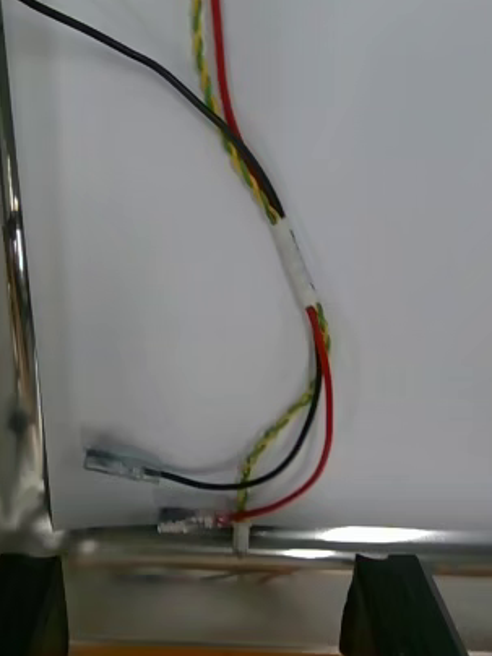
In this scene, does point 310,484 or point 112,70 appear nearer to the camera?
point 112,70

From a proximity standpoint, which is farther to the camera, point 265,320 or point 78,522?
point 78,522

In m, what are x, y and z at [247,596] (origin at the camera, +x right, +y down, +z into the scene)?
(0.000, 0.077, 0.193)

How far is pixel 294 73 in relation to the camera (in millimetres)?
147

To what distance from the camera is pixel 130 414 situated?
0.185 m

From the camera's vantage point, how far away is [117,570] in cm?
19.5

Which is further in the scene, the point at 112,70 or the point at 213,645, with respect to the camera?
the point at 213,645

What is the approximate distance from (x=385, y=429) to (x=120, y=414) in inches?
2.97

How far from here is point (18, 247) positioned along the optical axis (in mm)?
163

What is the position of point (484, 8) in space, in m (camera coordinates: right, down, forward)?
(0.054, -0.073, 0.142)

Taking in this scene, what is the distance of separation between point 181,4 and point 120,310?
7.9cm

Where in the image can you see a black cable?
(111, 43)

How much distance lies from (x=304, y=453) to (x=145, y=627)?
0.215 ft

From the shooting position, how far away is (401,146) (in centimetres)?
15.4

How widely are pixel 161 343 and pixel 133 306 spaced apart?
1.3cm

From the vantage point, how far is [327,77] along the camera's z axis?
0.483ft

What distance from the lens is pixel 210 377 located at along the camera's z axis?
7.10 inches

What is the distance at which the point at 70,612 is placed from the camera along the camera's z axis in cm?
18.7
